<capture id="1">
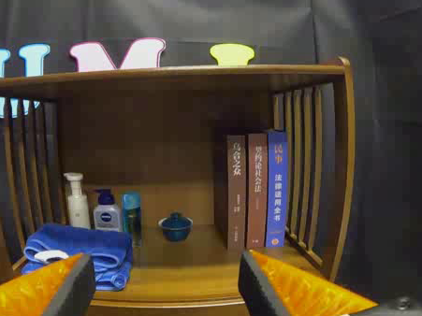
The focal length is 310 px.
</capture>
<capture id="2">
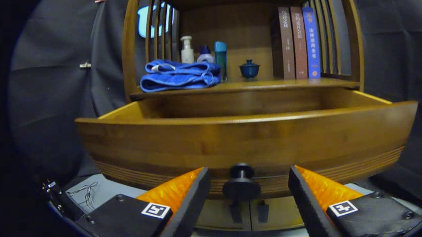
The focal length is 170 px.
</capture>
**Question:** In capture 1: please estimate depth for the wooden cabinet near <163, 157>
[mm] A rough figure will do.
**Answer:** about 845 mm

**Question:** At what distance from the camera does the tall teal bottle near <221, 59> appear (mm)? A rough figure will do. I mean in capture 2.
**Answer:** about 555 mm

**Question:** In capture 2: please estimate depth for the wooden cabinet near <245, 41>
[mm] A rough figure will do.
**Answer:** about 638 mm

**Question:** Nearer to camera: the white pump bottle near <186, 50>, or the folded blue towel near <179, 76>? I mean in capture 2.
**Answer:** the folded blue towel

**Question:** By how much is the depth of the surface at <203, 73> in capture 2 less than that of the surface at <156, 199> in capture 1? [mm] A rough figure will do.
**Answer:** 454 mm

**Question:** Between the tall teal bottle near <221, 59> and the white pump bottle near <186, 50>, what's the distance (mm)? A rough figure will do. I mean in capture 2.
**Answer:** about 140 mm

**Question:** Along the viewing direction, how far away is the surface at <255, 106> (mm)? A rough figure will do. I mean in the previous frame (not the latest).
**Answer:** about 861 mm

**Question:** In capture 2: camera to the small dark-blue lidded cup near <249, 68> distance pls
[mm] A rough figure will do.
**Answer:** about 573 mm

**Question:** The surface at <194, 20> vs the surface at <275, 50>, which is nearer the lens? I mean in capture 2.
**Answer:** the surface at <275, 50>

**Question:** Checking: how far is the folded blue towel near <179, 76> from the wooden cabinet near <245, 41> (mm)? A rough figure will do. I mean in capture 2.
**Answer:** about 416 mm

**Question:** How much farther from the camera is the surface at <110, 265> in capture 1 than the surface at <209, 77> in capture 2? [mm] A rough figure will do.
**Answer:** 105 mm

